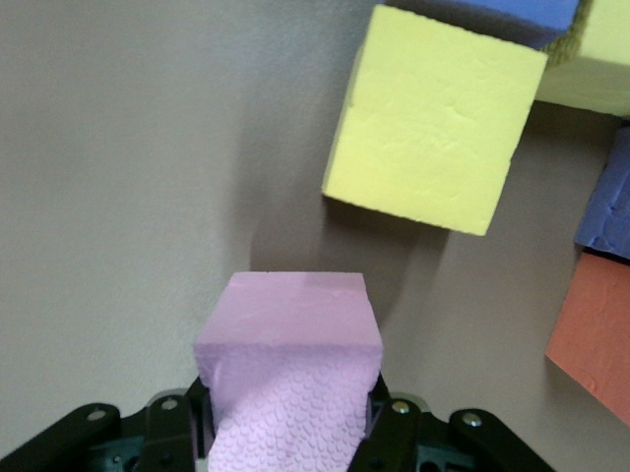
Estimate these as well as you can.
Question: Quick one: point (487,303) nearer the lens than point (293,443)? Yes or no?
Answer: No.

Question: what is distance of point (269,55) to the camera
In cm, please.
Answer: 17.4

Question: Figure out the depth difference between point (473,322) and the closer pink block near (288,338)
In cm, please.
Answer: 8.0

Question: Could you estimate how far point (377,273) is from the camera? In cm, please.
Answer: 19.4

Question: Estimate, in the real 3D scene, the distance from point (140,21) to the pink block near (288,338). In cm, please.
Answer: 15.7

